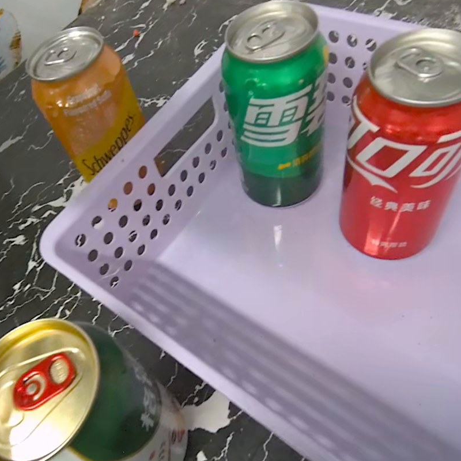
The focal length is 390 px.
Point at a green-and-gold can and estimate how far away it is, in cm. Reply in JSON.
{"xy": [71, 424], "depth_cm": 13.6}
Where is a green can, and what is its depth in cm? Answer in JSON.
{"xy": [274, 57], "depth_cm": 21.0}
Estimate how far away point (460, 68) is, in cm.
18.1
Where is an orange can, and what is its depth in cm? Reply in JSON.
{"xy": [82, 93], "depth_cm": 24.8}
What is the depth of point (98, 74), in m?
0.248
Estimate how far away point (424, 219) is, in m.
0.228
